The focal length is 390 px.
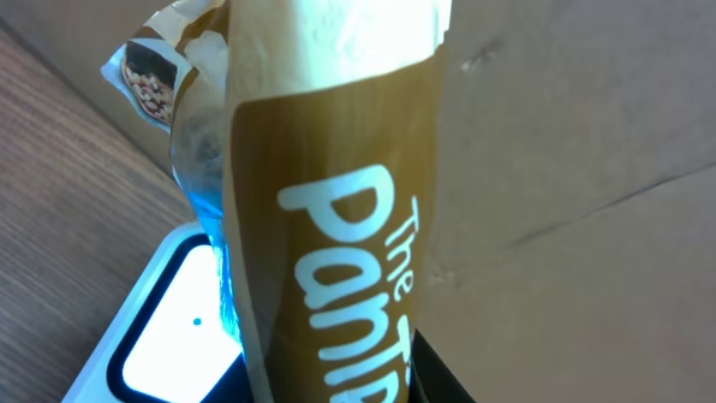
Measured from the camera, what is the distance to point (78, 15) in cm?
24.8

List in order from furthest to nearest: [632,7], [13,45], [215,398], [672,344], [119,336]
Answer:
[13,45], [672,344], [119,336], [632,7], [215,398]

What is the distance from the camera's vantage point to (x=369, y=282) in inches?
2.31

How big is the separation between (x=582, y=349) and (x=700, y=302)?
2.84 inches

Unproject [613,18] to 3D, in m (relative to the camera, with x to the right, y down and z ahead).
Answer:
(0.100, -0.072, 0.155)

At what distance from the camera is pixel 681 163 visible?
6.92 inches

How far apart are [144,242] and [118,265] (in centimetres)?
2.3

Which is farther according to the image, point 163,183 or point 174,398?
point 163,183

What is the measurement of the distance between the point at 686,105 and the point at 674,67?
1.7 centimetres

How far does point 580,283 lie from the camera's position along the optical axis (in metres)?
0.23

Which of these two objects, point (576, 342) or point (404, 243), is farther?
point (576, 342)

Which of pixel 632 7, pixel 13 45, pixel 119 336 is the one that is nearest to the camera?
pixel 632 7

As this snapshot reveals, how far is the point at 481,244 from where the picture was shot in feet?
0.78

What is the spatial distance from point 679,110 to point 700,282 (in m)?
0.10

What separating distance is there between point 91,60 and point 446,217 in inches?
10.46

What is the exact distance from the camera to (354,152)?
52 millimetres

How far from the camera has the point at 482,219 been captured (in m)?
0.23

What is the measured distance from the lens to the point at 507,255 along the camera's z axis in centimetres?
23.6

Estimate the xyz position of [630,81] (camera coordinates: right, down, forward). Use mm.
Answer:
(113, -50, 165)

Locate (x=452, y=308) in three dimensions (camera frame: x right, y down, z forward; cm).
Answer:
(6.6, 7.5, 27.6)

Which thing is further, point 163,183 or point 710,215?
point 163,183

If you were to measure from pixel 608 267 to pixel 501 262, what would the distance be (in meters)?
0.06

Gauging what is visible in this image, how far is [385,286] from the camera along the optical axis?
60 mm
